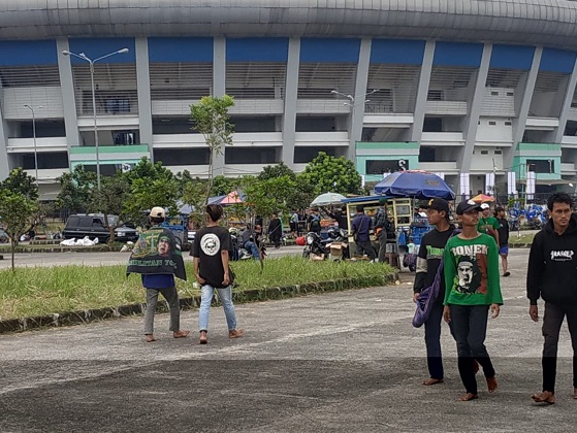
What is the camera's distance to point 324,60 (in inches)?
2573

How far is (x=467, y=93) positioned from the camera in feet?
233

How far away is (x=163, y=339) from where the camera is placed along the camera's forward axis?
439 inches

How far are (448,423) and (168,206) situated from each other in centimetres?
1747

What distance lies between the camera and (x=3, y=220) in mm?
18346

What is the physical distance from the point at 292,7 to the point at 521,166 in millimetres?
21470

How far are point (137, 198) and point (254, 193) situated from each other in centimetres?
391

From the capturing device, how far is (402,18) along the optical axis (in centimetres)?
6278

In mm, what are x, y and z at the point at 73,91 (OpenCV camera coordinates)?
(-13345, -7799, 64341)

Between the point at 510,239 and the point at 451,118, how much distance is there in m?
36.5

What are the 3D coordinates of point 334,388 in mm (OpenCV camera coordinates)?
(352, 1301, 7840)

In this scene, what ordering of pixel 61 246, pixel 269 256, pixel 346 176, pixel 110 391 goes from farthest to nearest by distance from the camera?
pixel 346 176, pixel 61 246, pixel 269 256, pixel 110 391

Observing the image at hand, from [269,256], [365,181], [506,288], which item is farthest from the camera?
[365,181]

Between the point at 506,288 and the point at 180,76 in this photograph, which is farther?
the point at 180,76

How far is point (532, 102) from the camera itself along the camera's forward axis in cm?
7631

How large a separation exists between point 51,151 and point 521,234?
3430 cm

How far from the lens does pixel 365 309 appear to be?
14203 mm

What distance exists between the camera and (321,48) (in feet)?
213

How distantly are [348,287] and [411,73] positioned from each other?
5238 centimetres

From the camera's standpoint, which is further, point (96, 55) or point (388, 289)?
point (96, 55)

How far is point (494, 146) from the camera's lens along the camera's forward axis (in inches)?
2855

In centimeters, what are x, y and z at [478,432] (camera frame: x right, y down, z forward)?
(114, 130, 622)
